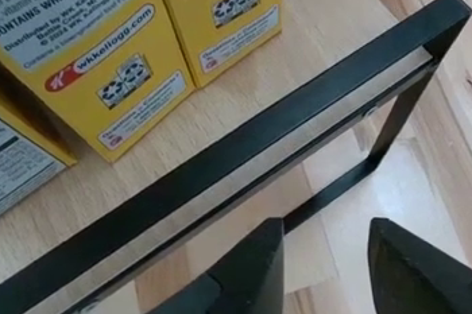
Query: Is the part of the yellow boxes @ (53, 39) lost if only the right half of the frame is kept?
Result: Yes
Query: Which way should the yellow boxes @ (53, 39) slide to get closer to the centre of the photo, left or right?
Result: Right
